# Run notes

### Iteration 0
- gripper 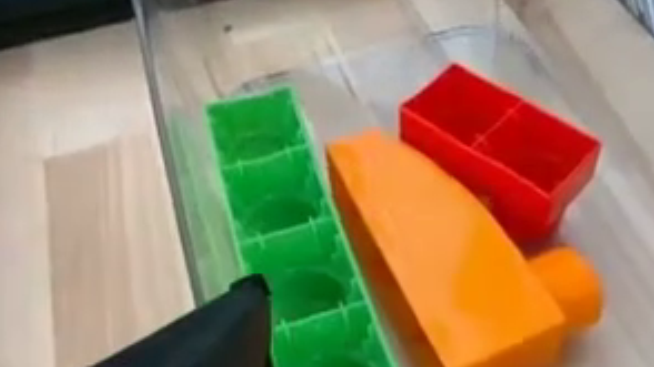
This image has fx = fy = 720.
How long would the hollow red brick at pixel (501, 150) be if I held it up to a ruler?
6.5 cm

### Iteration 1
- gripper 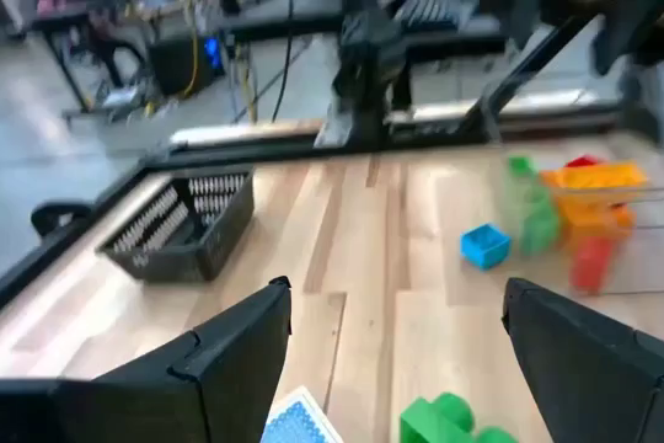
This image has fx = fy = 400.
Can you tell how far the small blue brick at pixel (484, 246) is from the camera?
35.5 cm
